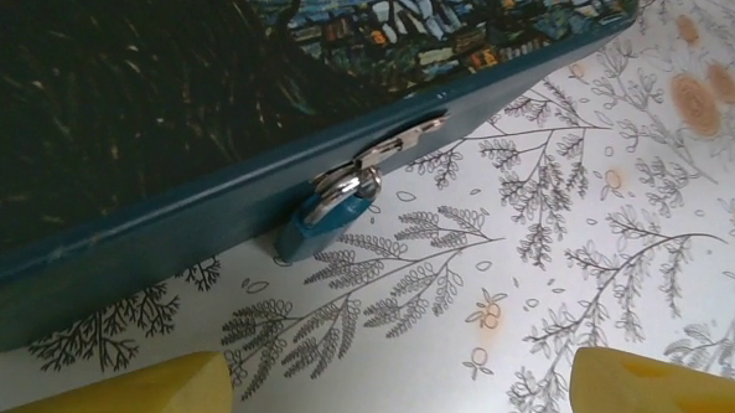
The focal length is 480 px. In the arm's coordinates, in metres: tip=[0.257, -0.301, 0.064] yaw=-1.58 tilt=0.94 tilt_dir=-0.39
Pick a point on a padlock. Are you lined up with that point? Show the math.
Padlock: at (345, 194)
Where the gripper would land if lowered vertically: (323, 379)
Gap right in the picture ≈ -0.010 m (measured in the arm's xy plane; from this camera angle, the point appears right of the landing spot)
Gap up in the picture ≈ 0.038 m
Picture right, in the arm's axes = (cos(yaw), sin(yaw)) = (cos(-1.58), sin(-1.58)) = (-0.009, -1.000)
Picture up, in the arm's axes = (-sin(yaw), cos(yaw)) = (1.000, -0.009)
Move = gap right × picture right + gap up × picture up = -0.010 × (-0.009, -1.000) + 0.038 × (1.000, -0.009) = (0.038, 0.010) m
Target = tip + move = (0.257, -0.301) + (0.038, 0.010) = (0.295, -0.291) m
Distance to move = √(0.038² + 0.010²) = 0.039 m
Lined up (within 0.02 m)? 0.039 ≥ 0.02, so no
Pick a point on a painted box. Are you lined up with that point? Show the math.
Painted box: at (198, 53)
Where the gripper would land if lowered vertically: (323, 379)
Gap right in the picture ≈ -0.045 m
Gap up in the picture ≈ 0.041 m
Picture right, in the arm's axes = (cos(yaw), sin(yaw)) = (cos(-1.58), sin(-1.58)) = (-0.009, -1.000)
Picture up, in the arm's axes = (-sin(yaw), cos(yaw)) = (1.000, -0.009)
Move = gap right × picture right + gap up × picture up = -0.045 × (-0.009, -1.000) + 0.041 × (1.000, -0.009) = (0.041, 0.045) m
Target = tip + move = (0.257, -0.301) + (0.041, 0.045) = (0.298, -0.256) m
Distance to move = √(0.041² + 0.045²) = 0.061 m
Lined up (within 0.02 m)? 0.061 ≥ 0.02, so no
